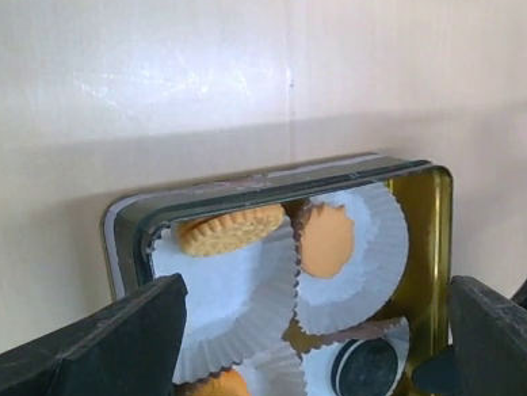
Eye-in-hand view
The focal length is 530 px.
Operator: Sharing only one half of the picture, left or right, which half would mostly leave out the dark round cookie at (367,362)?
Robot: left
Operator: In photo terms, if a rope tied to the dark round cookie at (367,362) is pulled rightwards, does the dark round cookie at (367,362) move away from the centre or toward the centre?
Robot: away from the centre
